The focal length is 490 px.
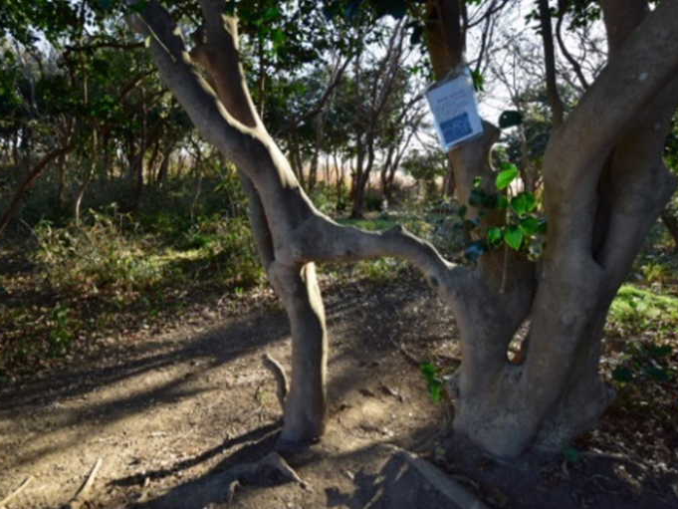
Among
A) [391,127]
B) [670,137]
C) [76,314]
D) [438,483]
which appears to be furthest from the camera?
[391,127]

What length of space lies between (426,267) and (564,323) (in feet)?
2.02

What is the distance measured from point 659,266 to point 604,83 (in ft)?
18.6

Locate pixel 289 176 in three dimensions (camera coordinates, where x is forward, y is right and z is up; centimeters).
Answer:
(242, -25, 38)

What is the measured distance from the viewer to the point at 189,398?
3.70 m

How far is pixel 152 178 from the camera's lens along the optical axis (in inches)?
431

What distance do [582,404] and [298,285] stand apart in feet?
4.78

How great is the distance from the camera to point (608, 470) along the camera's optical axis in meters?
2.20

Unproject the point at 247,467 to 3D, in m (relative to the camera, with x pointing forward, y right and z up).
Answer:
(2.43, -0.46, -1.06)

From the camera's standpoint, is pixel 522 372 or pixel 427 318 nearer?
pixel 522 372

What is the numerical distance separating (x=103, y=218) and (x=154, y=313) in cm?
162

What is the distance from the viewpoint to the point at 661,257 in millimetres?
7650

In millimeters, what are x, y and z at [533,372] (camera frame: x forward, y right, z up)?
(2144, 851, -515)

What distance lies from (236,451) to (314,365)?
2.58ft

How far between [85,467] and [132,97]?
385 inches

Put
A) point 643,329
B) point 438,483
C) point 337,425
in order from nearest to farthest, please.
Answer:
point 438,483
point 337,425
point 643,329

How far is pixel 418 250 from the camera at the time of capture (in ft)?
7.44

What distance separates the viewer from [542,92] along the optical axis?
12710 millimetres

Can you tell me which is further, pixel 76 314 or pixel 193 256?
pixel 193 256

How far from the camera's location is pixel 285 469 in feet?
7.71

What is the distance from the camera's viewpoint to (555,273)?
2.01 m

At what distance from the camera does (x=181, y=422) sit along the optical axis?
134 inches

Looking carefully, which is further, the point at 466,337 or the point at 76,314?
the point at 76,314
